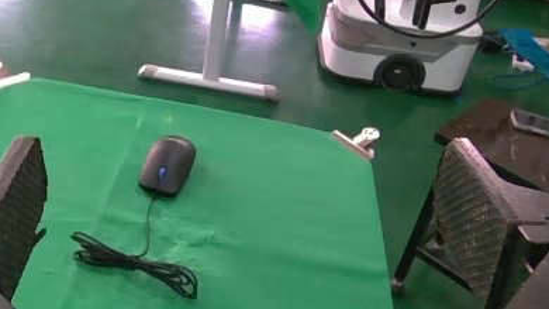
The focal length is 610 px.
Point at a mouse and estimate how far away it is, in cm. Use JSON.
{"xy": [171, 153], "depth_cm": 81.4}
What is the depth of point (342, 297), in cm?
66.9
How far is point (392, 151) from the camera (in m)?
2.14
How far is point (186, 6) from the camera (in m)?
2.81
